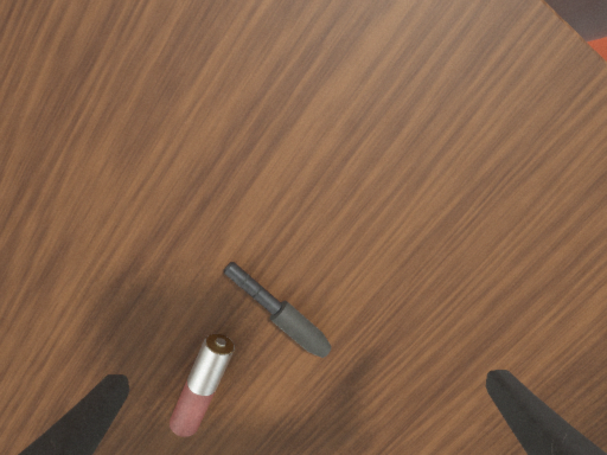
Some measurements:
**Question:** How far does the point at (293, 367) sit from the battery located at (202, 384)? Report lengths in millimeters. Reply in plain English.
**Answer:** Just about 43 mm.

**Question:** Give me the range from the camera to the battery located at (202, 384). Report lengths in millimeters. Reply in plain English.
**Answer:** 161 mm from the camera.

**Question:** how far is it the point at (561, 303) to the plug located at (282, 313)
Report lengths in millimeters. Reply in plain English.
**Answer:** Estimated: 127 mm.

**Question:** So how far away from us is the plug located at (282, 313) in this picture? Report lengths in millimeters. Reply in plain English.
**Answer:** The plug located at (282, 313) sits about 155 mm away.

**Question:** Which sits in front relative to the camera, the point at (371, 87) or the point at (183, 428)? Reply in plain English.
**Answer:** The point at (371, 87) is closest.

**Question:** From where this photo was taken, how far away is the point at (413, 106)? Report lengths in millimeters. Reply in plain English.
**Answer:** 140 mm from the camera.

**Question:** Can you tell how far the point at (287, 276) is from the camera? Report lengths in millimeters. Reply in plain English.
**Answer:** Around 161 mm.

**Question:** distance from camera to the point at (293, 367)? Report lengths in millimeters. Reply in plain English.
**Answer:** Close to 175 mm.

